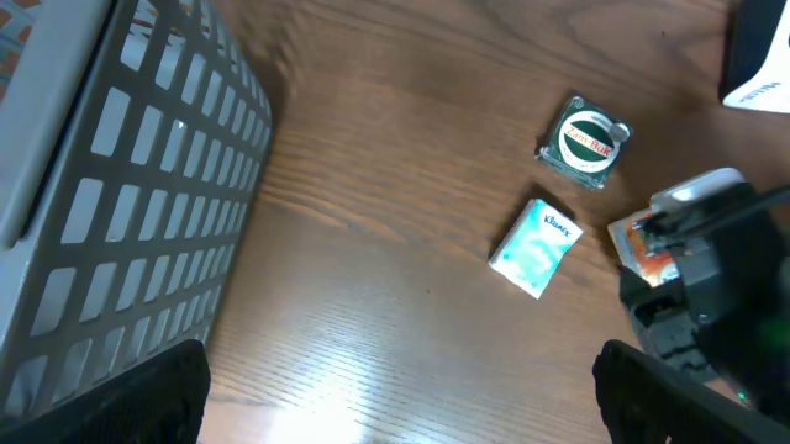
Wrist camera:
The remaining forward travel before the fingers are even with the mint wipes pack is 9.3 in.
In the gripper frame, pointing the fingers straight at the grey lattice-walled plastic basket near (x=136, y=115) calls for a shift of 4.4 in left and 1.5 in up.
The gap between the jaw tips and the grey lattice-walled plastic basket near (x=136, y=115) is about 6.1 in.
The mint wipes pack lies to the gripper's right.
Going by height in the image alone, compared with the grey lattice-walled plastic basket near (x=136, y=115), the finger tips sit lower.
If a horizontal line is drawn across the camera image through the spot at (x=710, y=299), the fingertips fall below it.
